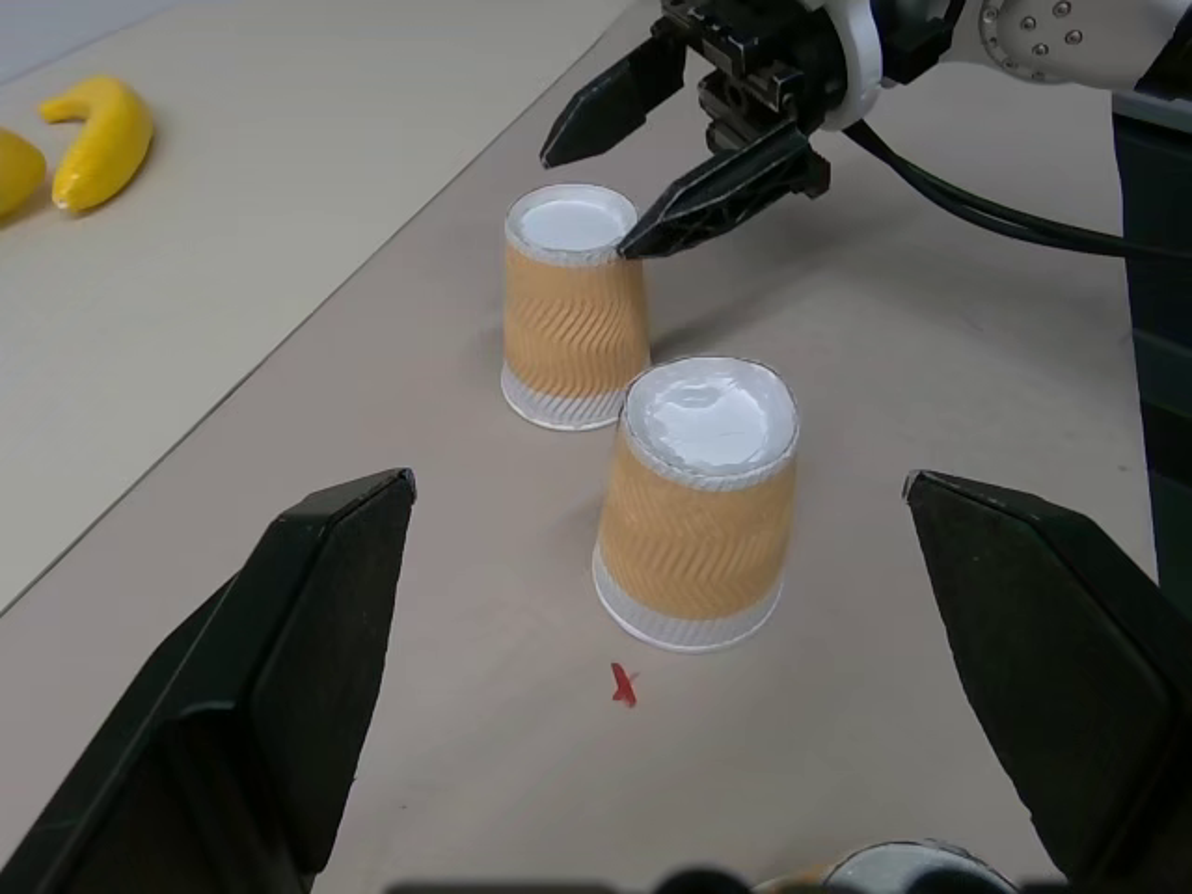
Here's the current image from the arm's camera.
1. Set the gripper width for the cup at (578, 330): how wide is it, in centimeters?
Maybe 6cm.
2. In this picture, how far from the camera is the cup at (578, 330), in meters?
Estimated at 0.29m.
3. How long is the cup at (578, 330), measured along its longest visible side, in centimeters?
Probably 10cm.
